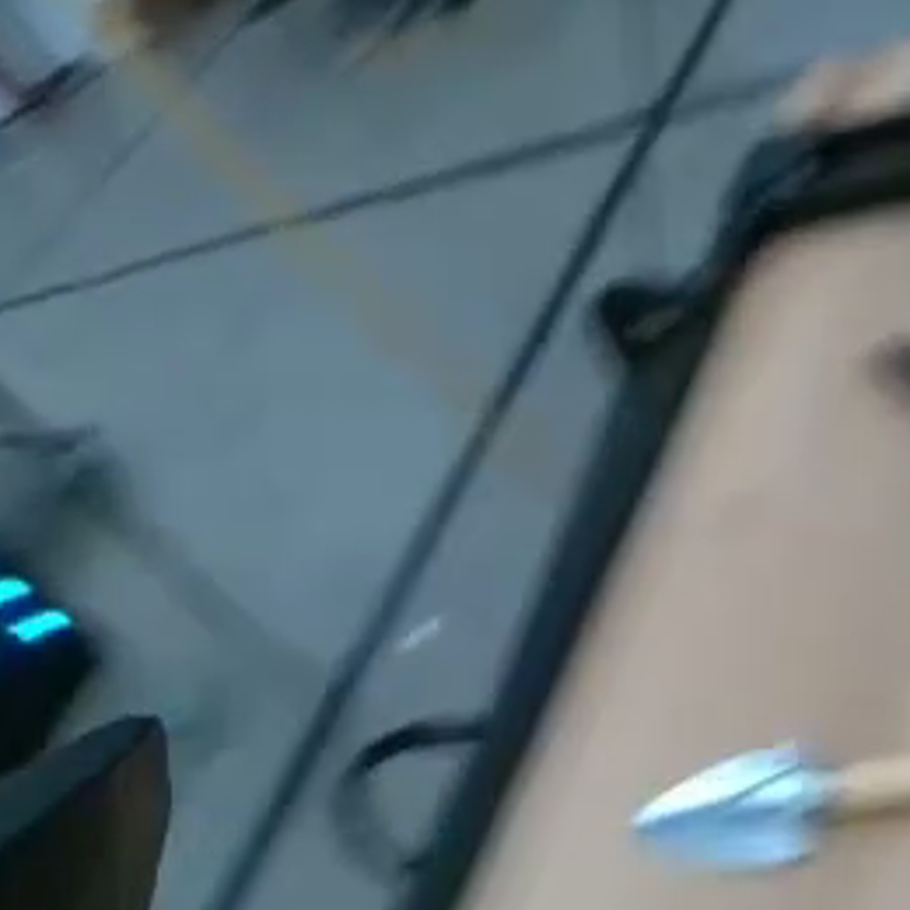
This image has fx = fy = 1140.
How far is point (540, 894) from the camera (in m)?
0.46
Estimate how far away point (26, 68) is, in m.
4.78
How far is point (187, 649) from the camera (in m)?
2.45
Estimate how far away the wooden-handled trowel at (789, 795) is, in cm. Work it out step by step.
Physical size ≈ 4.3 cm
Edge pixels: (783, 747), (797, 861)
Size in pixels = √((797 − 783)² + (861 − 747)²) = 115 px
Distance = focal length × physical size ÷ size in pixels = 1140 × 4.3 ÷ 115 = 42.6 cm
